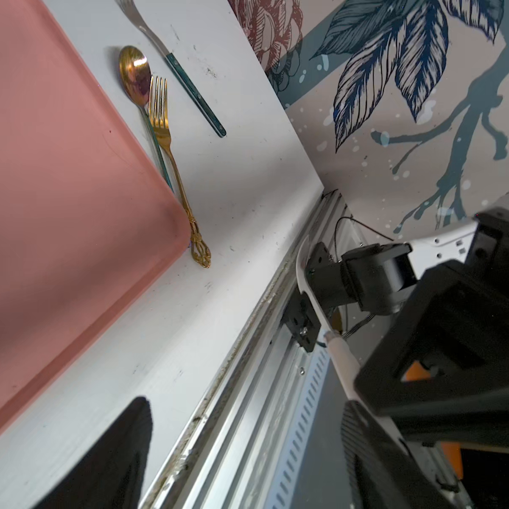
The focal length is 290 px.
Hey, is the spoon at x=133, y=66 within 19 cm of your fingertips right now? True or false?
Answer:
False.
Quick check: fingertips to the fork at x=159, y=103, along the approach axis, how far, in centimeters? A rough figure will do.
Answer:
About 31 cm.
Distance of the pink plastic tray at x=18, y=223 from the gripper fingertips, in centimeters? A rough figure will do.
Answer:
About 21 cm.
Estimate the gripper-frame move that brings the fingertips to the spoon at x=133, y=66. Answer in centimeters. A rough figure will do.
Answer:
Left 12 cm, up 11 cm, forward 29 cm.
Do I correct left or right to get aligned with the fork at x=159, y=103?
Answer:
Left.
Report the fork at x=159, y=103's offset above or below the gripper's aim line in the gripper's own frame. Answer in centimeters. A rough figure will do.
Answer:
Up 8 cm.
